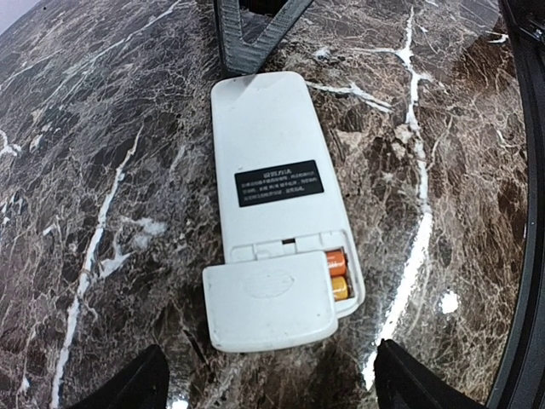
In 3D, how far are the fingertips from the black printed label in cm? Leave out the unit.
7.3
